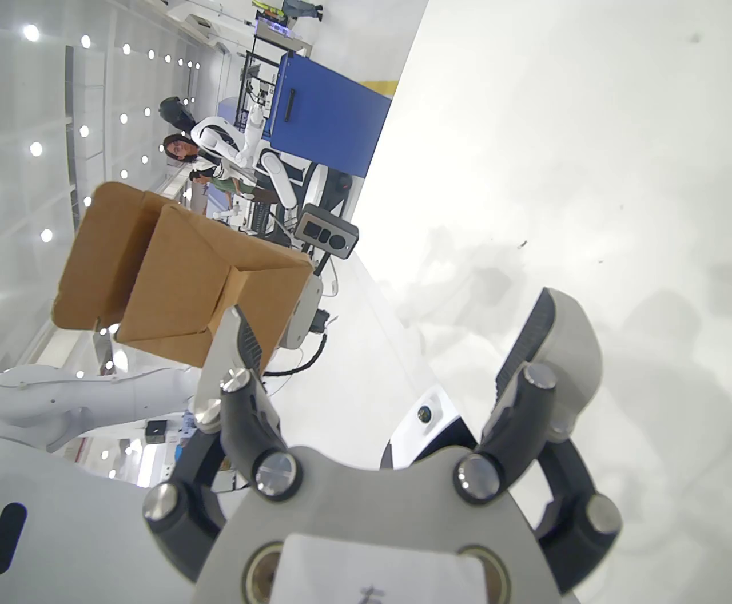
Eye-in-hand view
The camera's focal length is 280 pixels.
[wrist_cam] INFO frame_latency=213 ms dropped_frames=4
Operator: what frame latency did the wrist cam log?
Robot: 213 ms
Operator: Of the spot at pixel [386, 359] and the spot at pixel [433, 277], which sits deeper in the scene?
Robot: The spot at pixel [386, 359]
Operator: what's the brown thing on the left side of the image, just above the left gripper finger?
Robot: an open cardboard box
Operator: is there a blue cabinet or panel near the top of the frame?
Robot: Yes, there's a blue one near the top, a bit left of the white surface.
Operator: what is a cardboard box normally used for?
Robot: packing, shipping or storing items
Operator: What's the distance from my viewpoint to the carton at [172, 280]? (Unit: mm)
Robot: About 140 mm
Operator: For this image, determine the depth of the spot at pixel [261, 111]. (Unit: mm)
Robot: About 1871 mm
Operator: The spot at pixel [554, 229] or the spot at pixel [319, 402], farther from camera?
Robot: The spot at pixel [319, 402]
